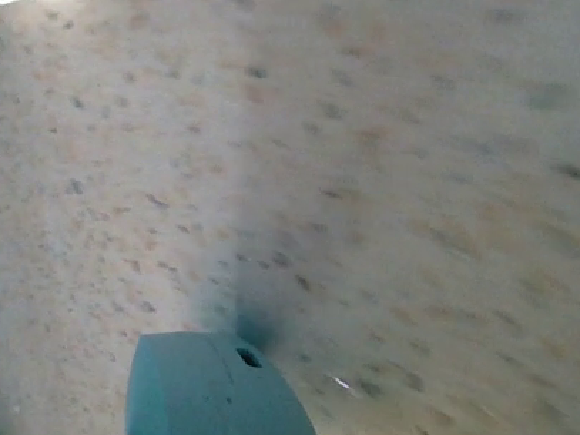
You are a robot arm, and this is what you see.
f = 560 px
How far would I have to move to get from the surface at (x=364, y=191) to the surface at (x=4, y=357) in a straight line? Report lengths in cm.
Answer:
29.2
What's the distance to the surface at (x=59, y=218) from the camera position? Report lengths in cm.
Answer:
16.5
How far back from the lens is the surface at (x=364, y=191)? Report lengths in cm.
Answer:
8.1
